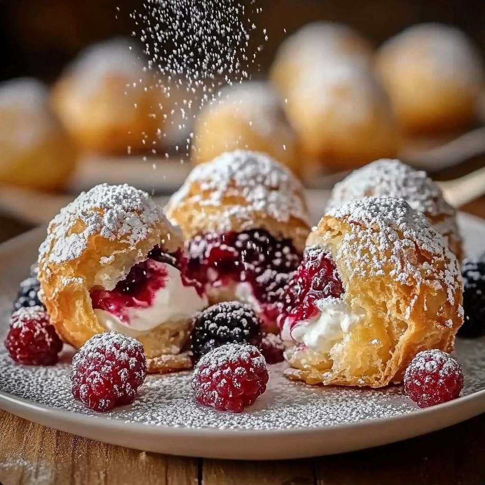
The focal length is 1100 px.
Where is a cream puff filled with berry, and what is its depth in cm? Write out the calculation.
Pixel: (370, 295)
Endpoints: (313, 383), (422, 216)
Apparent size = sqrt((422 - 313)**2 + (383 - 216)**2) = 199 px
Actual size ~ 6.1 cm
Depth = focal length * actual size / apparent size = 1100 * 6.1 / 199 = 33.7 cm
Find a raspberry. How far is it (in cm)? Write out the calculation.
Pixel: (310, 287)
Endpoints: (281, 327), (328, 255)
Apparent size = sqrt((328 - 281)**2 + (327 - 255)**2) = 86 px
Actual size ~ 2.7 cm
Depth = focal length * actual size / apparent size = 1100 * 2.7 / 86 = 34.5 cm
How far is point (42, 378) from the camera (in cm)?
34.3
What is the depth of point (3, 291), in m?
0.409
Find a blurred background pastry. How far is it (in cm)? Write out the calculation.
Pixel: (111, 100)
Endpoints: (78, 56), (149, 151)
Apparent size = sqrt((149 - 78)**2 + (151 - 56)**2) = 119 px
Actual size ~ 6.3 cm
Depth = focal length * actual size / apparent size = 1100 * 6.3 / 119 = 58.2 cm
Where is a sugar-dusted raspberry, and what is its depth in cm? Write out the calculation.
Pixel: (108, 371)
Endpoints: (83, 402), (134, 339)
Apparent size = sqrt((134 - 83)**2 + (402 - 339)**2) = 81 px
Actual size ~ 2.4 cm
Depth = focal length * actual size / apparent size = 1100 * 2.4 / 81 = 32.6 cm
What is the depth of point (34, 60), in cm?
56.2
